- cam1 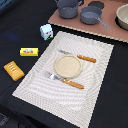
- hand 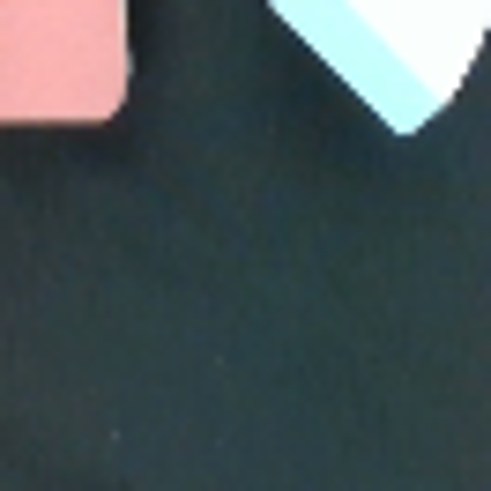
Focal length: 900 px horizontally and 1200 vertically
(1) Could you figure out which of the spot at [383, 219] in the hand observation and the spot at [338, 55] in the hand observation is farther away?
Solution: The spot at [383, 219] in the hand observation.
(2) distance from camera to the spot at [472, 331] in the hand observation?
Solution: 35 centimetres.
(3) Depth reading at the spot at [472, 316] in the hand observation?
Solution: 35 centimetres.
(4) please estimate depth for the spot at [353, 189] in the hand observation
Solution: 34 centimetres.
